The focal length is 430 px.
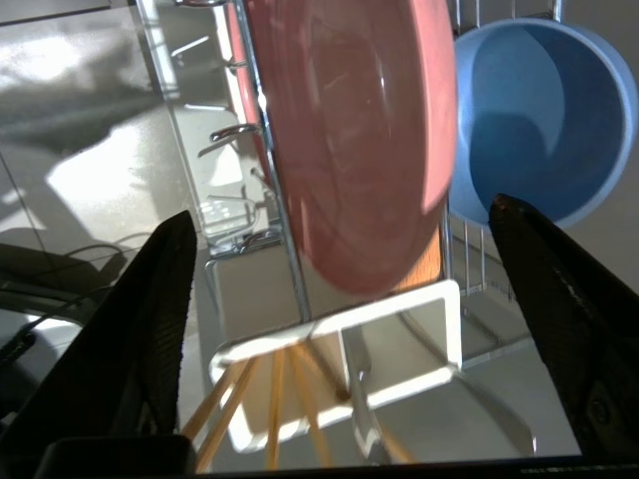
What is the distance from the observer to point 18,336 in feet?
1.773

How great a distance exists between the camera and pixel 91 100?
696 millimetres

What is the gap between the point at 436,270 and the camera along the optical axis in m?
0.310

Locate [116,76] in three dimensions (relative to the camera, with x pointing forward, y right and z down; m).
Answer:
(0.694, -0.329, -0.263)

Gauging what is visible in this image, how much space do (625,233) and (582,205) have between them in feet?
0.595

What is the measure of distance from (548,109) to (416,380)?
0.670 feet

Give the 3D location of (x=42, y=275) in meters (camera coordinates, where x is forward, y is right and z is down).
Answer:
(0.764, -0.496, 0.065)

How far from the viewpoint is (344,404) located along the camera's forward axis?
31.2 centimetres

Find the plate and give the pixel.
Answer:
(353,132)

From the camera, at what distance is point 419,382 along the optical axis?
0.323m

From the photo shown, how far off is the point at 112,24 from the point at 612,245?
735 millimetres

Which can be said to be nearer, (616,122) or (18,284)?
(616,122)

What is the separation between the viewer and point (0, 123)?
0.676 m

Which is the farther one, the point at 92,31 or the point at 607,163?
the point at 92,31

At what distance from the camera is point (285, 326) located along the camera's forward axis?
288 millimetres

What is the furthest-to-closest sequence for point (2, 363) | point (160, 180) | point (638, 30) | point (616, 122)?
point (160, 180) > point (2, 363) > point (638, 30) > point (616, 122)

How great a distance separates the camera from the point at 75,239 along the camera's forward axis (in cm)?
76.0

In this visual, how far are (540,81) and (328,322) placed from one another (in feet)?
0.654
